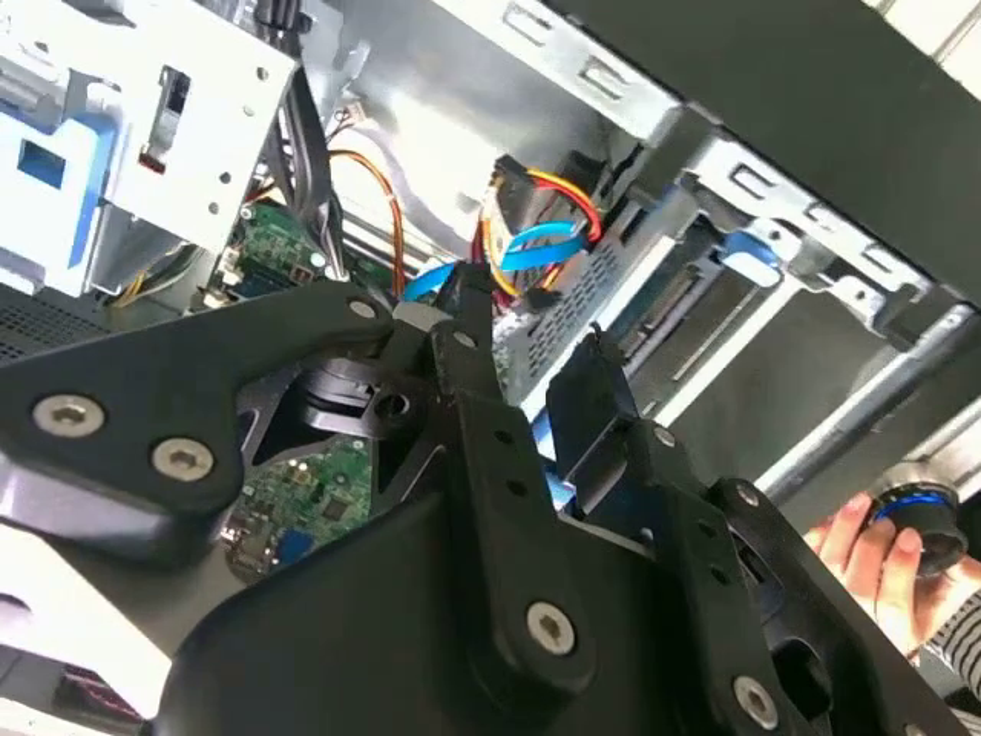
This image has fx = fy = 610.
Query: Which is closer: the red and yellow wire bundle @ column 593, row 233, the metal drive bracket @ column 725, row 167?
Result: the metal drive bracket
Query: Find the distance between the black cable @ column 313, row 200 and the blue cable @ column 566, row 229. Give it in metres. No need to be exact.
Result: 0.10 meters
